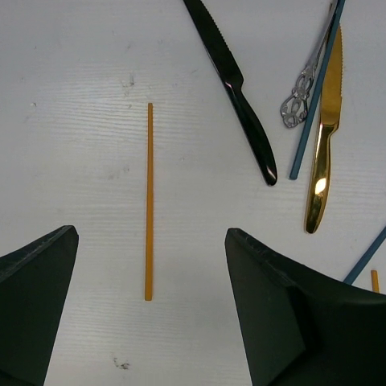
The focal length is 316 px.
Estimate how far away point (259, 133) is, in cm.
29.3
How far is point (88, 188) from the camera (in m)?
0.301
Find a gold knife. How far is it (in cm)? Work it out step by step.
Position in the image: (323, 161)
Edges: (313, 232), (340, 28)
Size in pixels = √((340 − 313)² + (232 − 28)²) = 206 px
True size ≈ 19.5 cm
Distance = focal length × true size ÷ size in pixels = 316 × 19.5 ÷ 206 = 29.9 cm
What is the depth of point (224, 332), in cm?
30.4
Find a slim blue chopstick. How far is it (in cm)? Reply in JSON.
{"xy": [306, 129], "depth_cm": 29.3}
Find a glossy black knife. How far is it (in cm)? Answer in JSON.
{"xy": [238, 89], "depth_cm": 29.3}
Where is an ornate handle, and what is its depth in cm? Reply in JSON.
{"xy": [296, 105], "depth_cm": 29.6}
